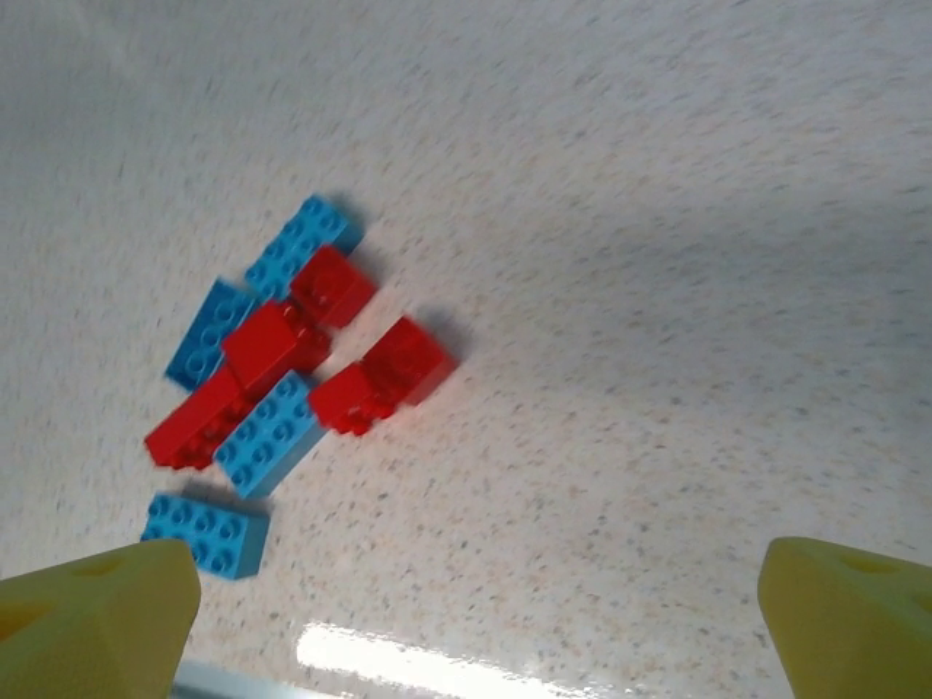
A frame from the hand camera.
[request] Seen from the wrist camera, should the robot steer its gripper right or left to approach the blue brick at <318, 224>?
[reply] left
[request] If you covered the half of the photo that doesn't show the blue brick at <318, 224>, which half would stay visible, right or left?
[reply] left
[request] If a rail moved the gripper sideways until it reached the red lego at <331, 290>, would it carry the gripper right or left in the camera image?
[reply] left
